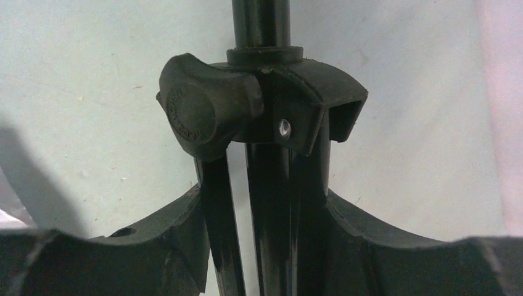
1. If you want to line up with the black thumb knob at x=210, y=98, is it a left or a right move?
Left for the black thumb knob at x=210, y=98.
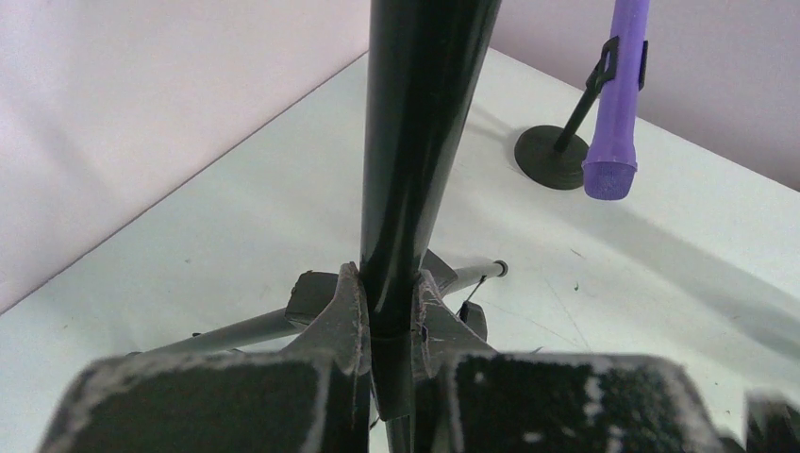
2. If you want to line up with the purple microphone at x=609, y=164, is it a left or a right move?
Right for the purple microphone at x=609, y=164.
